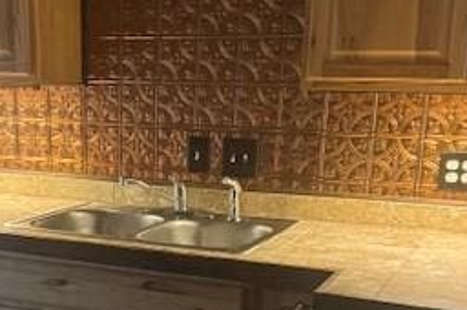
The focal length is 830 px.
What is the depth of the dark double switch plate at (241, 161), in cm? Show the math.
Edge pixels: (239, 136), (239, 180)
Actual size ≈ 14.8 cm
Apparent size = 180 - 136 = 44 px
Distance from the camera = focal length · actual size / apparent size = 830 · 14.8 / 44 = 279.2 cm
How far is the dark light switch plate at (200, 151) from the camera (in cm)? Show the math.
Edge pixels: (198, 133), (198, 174)
Actual size ≈ 14.1 cm
Apparent size = 174 - 133 = 41 px
Distance from the camera = focal length · actual size / apparent size = 830 · 14.1 / 41 = 285.4 cm
